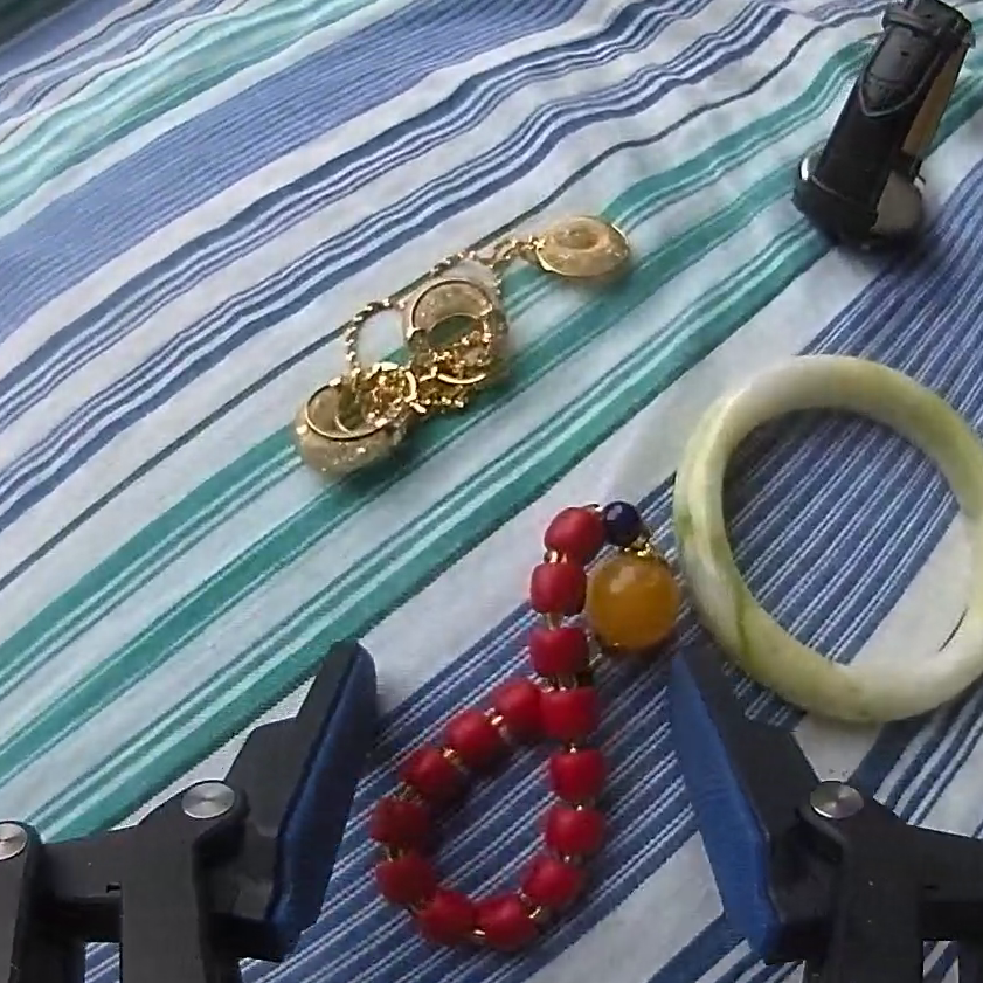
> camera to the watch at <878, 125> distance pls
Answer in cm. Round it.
Approximately 14 centimetres.
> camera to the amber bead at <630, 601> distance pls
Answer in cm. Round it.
Approximately 12 centimetres.
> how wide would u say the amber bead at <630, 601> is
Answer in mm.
Approximately 16 millimetres.
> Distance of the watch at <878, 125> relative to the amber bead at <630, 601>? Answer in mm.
Approximately 127 millimetres.
